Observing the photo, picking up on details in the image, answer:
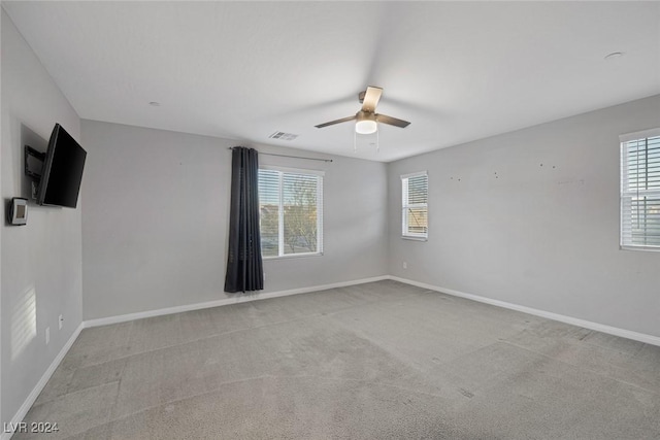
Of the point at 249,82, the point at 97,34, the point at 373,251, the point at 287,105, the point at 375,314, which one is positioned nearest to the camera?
the point at 97,34

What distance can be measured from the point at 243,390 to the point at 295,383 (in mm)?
400

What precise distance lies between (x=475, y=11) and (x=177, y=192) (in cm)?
397

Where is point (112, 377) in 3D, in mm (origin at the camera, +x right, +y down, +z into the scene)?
(-1830, 1330, 2451)

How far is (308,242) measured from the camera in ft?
17.7

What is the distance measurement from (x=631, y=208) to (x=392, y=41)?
330cm

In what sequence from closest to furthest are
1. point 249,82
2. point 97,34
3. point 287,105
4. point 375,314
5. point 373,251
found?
point 97,34, point 249,82, point 287,105, point 375,314, point 373,251

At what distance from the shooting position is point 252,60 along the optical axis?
7.62 ft

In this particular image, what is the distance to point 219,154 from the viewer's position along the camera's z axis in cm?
445

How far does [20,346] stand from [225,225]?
2.71 meters

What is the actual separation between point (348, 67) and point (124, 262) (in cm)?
367

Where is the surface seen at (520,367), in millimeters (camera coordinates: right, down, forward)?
(1687, 1308, 2578)

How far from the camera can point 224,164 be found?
4.50 meters

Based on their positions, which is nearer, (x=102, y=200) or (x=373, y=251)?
(x=102, y=200)

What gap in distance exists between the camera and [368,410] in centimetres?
201

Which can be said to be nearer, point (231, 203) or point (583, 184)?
point (583, 184)

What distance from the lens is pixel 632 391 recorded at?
7.28 feet

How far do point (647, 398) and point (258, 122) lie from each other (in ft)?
14.6

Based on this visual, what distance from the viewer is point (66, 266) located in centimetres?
296

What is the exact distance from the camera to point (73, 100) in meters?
3.06

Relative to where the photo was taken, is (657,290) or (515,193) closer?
(657,290)

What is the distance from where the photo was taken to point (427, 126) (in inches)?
155

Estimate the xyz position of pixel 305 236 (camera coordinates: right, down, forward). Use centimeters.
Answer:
(-45, 30, 535)
